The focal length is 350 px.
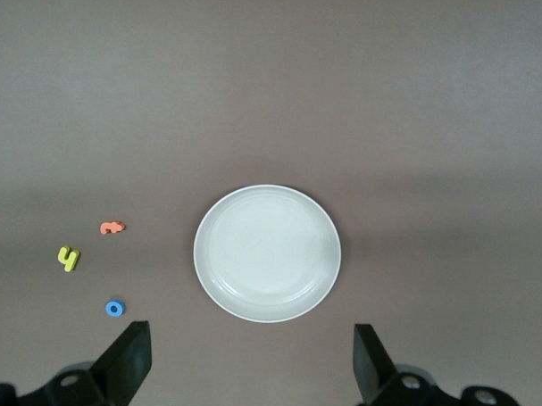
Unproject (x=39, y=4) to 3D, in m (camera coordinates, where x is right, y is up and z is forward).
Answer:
(-0.283, 0.244, 0.428)

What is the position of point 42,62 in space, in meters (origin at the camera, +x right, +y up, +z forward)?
(-0.291, 0.179, 0.444)

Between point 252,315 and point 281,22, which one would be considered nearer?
point 281,22

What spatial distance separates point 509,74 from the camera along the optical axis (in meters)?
0.425

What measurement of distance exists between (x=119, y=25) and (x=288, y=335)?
0.480m

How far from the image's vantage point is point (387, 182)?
0.461 m

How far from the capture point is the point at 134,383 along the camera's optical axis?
0.134 metres

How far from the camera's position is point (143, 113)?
45.3cm

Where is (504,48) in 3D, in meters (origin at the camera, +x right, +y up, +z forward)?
(0.288, 0.191, 0.419)

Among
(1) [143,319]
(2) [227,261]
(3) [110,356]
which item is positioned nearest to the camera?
(3) [110,356]

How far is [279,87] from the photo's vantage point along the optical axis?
440 mm

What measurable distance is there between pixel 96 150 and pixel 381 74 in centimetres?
38.5

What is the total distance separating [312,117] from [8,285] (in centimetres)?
50.7

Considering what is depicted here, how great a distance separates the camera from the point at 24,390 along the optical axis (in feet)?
1.836

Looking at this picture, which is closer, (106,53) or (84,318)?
(106,53)

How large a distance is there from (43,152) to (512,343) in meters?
0.728

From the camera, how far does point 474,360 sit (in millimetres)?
515

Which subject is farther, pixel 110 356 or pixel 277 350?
pixel 277 350

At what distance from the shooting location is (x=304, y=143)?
45.4 cm

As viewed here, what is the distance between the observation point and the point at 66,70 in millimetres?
445

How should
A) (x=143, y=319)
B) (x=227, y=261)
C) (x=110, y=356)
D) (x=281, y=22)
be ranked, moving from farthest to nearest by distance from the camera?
(x=143, y=319) → (x=227, y=261) → (x=281, y=22) → (x=110, y=356)

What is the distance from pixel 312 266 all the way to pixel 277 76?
260mm

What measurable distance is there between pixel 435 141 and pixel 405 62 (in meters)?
0.107
